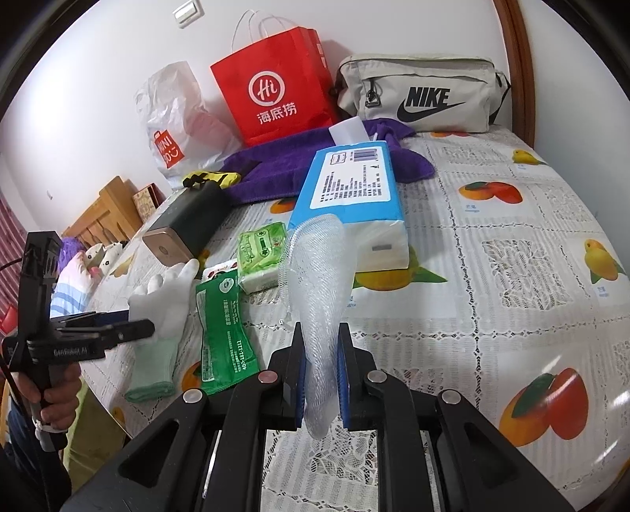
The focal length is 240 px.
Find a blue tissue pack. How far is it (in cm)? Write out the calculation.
Location: (351, 184)
Endpoints: (290, 218), (399, 203)
Span in the image = sqrt((399 - 290)**2 + (218 - 203)**2) = 110 px
Real span ~ 8.6 cm
Depth = focal length * real span / span in the image = 240 * 8.6 / 110 = 18.8 cm
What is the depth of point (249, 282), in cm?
21.4
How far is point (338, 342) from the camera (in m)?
0.11
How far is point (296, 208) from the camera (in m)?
0.20
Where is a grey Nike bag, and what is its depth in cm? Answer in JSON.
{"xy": [432, 93], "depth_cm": 33.4}
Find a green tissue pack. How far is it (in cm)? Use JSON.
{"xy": [261, 247], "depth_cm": 23.2}
